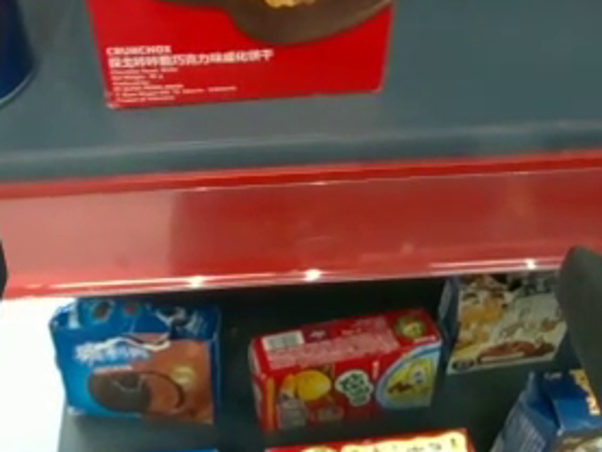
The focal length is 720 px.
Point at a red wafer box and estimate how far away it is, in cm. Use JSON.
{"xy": [346, 370], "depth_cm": 57.5}
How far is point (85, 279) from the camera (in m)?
0.251
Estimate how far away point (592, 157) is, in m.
0.231
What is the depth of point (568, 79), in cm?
25.1
